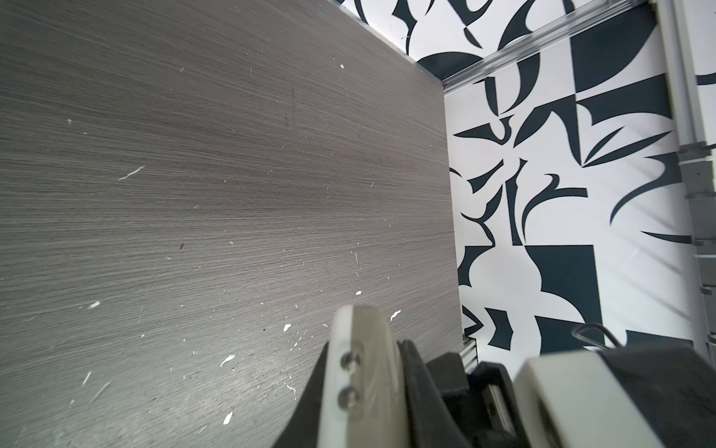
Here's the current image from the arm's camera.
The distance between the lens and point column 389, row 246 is 51 cm.
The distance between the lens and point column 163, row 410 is 25 cm.
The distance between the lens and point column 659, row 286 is 48 cm.
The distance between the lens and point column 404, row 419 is 6 cm.
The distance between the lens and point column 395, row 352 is 7 cm.
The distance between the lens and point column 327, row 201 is 41 cm.
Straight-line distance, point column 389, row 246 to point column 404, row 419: 45 cm.
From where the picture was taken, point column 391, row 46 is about 58 cm away.
